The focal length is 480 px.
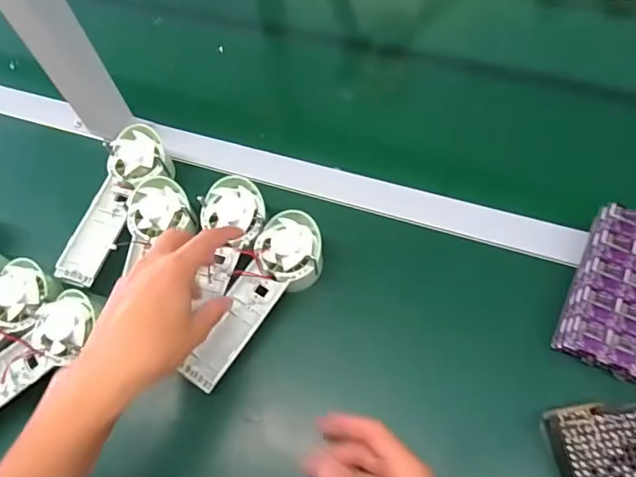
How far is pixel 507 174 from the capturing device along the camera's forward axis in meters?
0.991

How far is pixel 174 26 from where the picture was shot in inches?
33.06

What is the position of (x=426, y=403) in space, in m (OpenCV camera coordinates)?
(0.114, 0.173, 0.508)

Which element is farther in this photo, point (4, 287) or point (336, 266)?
point (336, 266)

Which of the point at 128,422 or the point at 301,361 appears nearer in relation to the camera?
the point at 128,422

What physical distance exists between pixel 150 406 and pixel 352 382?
0.685 ft

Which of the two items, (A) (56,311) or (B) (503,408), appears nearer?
(A) (56,311)

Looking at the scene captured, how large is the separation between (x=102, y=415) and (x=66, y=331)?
13.7cm

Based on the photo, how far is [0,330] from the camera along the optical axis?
17.36 inches

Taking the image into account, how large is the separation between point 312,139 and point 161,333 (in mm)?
859

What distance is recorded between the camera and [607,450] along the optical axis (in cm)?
37.8

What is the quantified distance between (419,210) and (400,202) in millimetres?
24

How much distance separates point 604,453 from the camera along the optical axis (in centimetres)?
37.8

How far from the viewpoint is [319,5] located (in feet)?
3.547

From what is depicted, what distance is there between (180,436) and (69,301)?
0.553 feet

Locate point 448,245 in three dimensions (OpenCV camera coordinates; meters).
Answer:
(0.143, 0.008, 0.531)

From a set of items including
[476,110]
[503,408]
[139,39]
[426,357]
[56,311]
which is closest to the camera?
[56,311]

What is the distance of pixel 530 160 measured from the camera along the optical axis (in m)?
0.959

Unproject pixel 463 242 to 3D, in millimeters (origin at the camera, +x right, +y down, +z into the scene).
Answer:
(157, 4, 524)

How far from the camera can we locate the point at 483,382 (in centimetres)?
49.0

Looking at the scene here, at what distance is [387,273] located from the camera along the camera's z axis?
54.7 centimetres

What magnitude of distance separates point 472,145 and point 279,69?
433 millimetres

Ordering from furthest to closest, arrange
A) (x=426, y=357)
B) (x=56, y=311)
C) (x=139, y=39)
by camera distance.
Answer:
1. (x=139, y=39)
2. (x=426, y=357)
3. (x=56, y=311)
